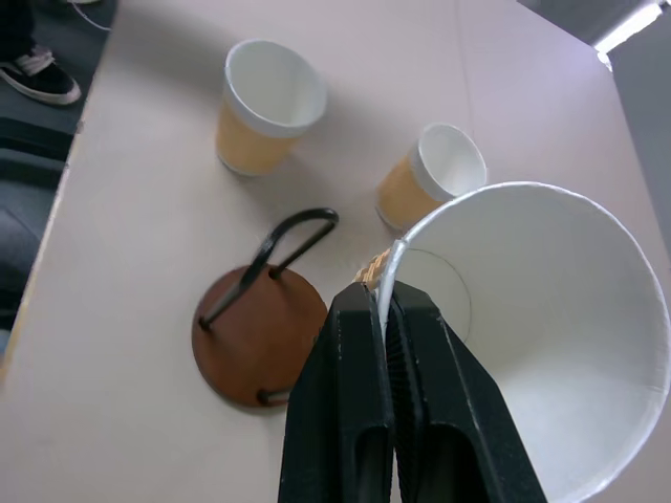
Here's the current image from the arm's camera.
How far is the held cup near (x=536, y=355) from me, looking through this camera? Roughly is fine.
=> about 5 in
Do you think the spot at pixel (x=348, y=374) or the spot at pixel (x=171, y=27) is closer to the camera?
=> the spot at pixel (x=348, y=374)
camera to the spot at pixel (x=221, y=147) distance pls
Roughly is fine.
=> about 13 in
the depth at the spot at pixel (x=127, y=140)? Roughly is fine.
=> about 12 in
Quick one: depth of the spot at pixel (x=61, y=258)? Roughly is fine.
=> about 10 in
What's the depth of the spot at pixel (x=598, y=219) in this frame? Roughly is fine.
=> about 4 in
